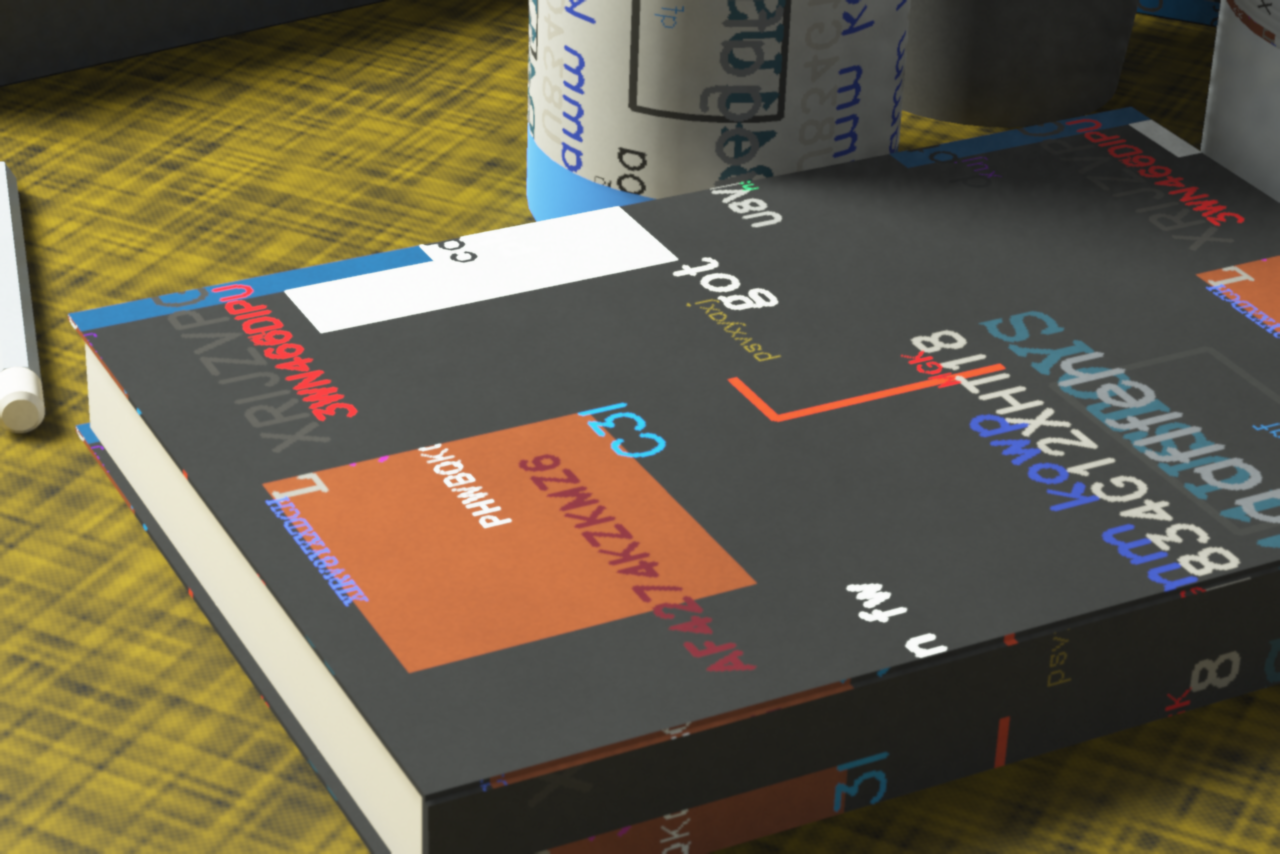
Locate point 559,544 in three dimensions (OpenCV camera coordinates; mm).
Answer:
(-11, 16, 421)

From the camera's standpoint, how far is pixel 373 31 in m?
0.629

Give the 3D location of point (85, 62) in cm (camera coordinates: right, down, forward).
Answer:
(-10.9, -7.2, 60.6)

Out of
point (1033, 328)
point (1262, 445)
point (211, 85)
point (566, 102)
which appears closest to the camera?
point (1262, 445)

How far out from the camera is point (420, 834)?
15.00 inches

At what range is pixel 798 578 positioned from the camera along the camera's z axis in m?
0.415

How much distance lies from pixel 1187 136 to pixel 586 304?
6.54 inches

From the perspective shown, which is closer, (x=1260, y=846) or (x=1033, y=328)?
(x=1260, y=846)

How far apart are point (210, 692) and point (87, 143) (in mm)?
183

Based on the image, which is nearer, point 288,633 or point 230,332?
point 288,633

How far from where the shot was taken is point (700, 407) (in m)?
0.455

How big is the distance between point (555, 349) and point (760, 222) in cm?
5.7

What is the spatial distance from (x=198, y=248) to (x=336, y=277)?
6.2 centimetres

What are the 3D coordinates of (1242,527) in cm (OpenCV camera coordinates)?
(8.4, 1.4, 43.1)

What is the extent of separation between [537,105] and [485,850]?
0.199 meters

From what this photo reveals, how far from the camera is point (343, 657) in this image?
15.56 inches

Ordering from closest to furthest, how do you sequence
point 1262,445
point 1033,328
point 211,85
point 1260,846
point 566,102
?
point 1260,846
point 1262,445
point 1033,328
point 566,102
point 211,85

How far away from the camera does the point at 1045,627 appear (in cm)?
40.8

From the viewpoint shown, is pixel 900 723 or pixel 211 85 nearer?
pixel 900 723

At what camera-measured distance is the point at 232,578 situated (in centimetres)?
43.1

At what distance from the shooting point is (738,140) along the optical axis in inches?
20.58

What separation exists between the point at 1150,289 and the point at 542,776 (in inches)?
6.43

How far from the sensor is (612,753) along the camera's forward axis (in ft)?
1.249
